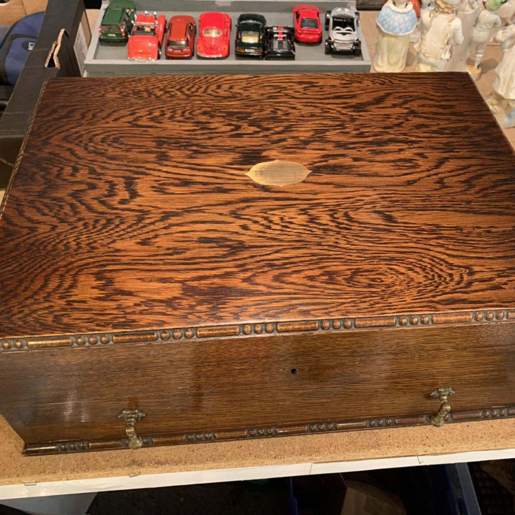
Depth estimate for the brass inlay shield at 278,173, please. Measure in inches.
24.4 in

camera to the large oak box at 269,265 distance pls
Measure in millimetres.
565 mm

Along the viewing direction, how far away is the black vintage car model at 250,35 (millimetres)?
814 mm

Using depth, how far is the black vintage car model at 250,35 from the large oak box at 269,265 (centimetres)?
34.7 cm

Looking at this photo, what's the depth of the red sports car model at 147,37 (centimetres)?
80.3 cm

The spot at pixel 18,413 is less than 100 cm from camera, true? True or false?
true

